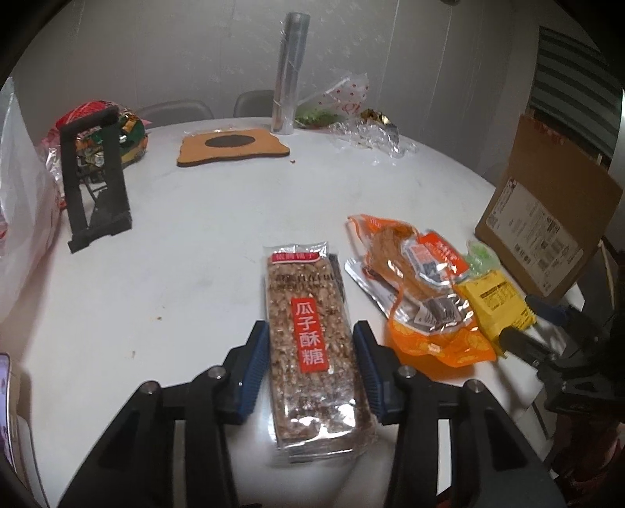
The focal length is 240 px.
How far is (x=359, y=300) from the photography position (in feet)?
0.555

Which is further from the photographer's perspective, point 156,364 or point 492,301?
point 492,301

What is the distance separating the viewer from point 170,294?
0.486ft

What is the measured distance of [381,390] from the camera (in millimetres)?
73

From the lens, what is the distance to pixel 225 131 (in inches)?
17.14

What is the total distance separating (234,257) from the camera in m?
0.184

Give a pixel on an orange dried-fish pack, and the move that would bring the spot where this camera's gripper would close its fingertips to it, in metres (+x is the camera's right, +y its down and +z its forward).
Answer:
[414,281], offset (0.080, -0.021, 0.043)

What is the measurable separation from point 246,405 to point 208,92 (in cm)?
117.1

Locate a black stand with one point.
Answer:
[96, 184]

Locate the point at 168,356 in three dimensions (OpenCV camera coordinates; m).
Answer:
(-0.085, 0.055, 0.116)

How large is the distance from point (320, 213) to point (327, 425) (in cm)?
20.1

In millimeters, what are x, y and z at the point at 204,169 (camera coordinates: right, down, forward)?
(-154, -136, 300)

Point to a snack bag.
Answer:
[102,133]

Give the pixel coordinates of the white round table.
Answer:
(203, 235)

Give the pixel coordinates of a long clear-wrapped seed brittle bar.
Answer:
(313, 336)

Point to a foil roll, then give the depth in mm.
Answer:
(291, 70), 384 mm

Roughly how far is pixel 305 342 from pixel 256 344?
26 millimetres

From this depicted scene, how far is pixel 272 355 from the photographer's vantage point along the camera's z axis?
0.112 meters

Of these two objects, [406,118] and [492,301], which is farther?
[406,118]

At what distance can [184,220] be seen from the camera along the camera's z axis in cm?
21.1

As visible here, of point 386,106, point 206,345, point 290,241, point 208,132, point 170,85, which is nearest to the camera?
point 206,345

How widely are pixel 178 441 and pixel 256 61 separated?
1211 millimetres

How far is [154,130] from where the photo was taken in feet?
1.613
